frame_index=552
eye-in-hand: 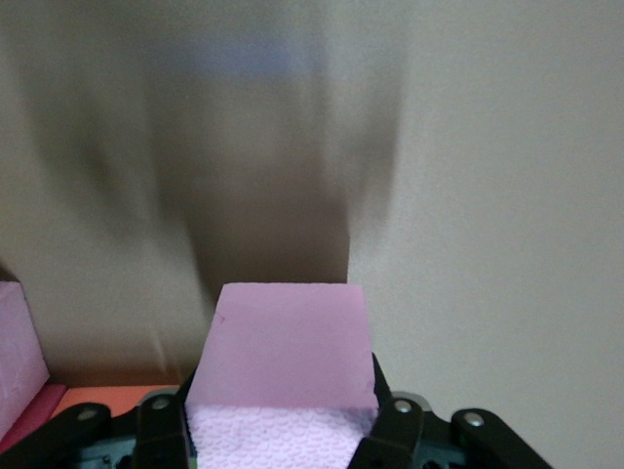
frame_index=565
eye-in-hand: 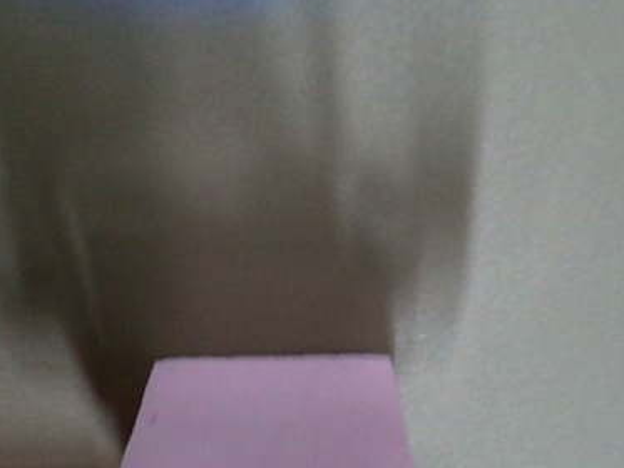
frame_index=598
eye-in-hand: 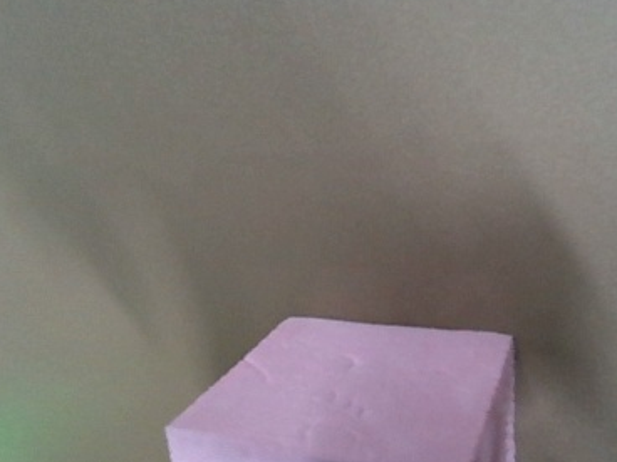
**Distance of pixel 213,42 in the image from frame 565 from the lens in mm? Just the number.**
135

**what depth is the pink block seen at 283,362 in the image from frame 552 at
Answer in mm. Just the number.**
124

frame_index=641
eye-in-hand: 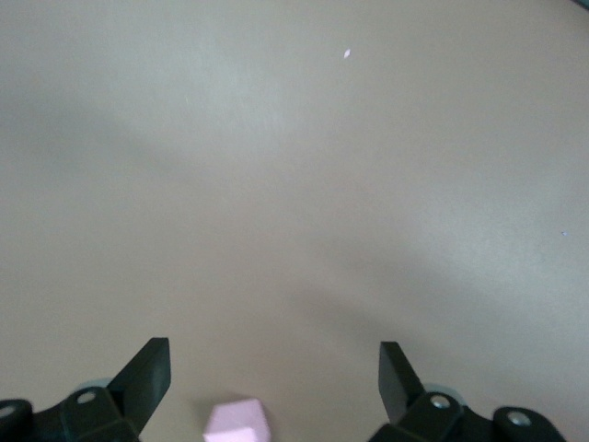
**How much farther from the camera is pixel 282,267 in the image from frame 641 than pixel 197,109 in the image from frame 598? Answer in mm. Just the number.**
301

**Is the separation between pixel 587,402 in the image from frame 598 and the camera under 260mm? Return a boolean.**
true

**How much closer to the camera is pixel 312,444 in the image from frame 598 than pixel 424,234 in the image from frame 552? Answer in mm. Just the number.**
59

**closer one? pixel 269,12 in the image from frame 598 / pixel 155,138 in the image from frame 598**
pixel 269,12 in the image from frame 598

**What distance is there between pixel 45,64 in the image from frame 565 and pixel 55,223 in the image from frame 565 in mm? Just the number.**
35

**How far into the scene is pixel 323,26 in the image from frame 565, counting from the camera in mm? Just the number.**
135

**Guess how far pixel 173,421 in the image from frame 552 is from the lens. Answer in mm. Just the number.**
102

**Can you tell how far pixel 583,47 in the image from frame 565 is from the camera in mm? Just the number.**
140

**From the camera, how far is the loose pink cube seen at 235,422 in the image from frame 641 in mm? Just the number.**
471

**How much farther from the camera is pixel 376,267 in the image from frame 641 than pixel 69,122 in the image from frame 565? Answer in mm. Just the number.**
332

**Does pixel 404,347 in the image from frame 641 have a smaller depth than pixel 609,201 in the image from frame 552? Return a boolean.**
false

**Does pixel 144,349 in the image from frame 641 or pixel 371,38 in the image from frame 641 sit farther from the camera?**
pixel 371,38 in the image from frame 641

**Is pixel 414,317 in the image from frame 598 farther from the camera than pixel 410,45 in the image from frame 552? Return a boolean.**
true

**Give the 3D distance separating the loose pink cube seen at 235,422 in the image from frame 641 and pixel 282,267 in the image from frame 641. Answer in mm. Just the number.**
215

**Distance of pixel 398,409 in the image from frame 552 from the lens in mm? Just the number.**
112

